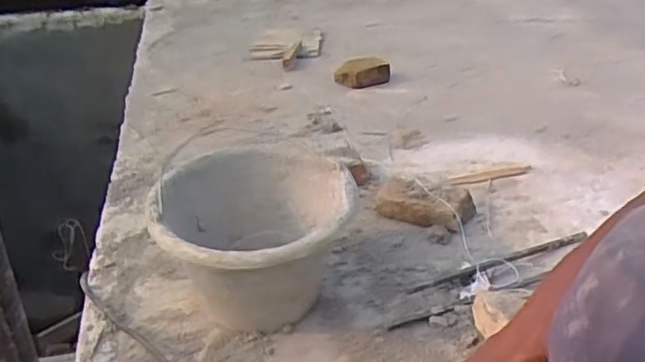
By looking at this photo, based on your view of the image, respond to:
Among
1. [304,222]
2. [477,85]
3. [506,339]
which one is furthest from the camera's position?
[477,85]

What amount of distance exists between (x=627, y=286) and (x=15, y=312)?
0.244m

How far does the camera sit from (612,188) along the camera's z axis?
3.656ft

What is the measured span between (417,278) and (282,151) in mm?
256

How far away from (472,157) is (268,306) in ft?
1.988

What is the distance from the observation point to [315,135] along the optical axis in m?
1.349

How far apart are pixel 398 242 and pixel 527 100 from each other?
0.614m

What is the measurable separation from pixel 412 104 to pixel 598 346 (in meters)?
1.300

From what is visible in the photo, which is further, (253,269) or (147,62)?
(147,62)

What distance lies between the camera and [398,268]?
909 millimetres

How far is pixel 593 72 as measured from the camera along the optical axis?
61.48 inches

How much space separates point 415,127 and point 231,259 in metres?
0.764

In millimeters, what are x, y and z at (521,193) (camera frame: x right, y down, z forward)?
(339, 22, 1085)

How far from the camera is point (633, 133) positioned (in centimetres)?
132.3

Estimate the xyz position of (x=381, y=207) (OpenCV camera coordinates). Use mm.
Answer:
(96, 43, 1038)

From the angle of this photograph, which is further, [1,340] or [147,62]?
[147,62]

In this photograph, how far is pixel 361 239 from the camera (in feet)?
3.206

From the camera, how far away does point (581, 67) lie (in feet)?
5.185

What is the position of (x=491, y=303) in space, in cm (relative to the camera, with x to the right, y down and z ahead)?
(19.6, 14.2, 73.7)

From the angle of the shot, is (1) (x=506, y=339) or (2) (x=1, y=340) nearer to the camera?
(2) (x=1, y=340)

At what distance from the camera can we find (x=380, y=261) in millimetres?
926

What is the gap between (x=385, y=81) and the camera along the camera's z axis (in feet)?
5.394

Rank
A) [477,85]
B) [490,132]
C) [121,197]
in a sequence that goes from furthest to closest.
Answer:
[477,85] → [490,132] → [121,197]
